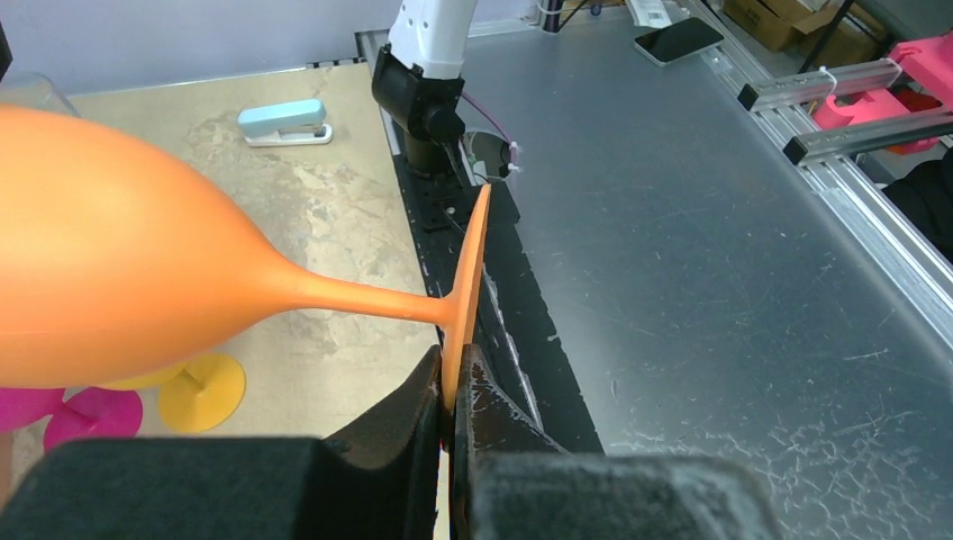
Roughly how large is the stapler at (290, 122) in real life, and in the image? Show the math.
True size ≈ 9.8 cm
Edge pixels: (240, 125), (323, 121)
Apparent size = sqrt((323 - 240)^2 + (125 - 121)^2) = 83 px
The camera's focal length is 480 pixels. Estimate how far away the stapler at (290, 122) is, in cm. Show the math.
Depth = focal length * true size / apparent size = 480 * 9.8 / 83 = 56.7 cm
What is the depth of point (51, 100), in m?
0.34
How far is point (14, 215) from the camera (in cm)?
10.7
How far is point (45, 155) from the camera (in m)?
0.11
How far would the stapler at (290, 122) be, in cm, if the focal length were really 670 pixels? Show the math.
Depth = focal length * true size / apparent size = 670 * 9.8 / 83 = 79.1 cm
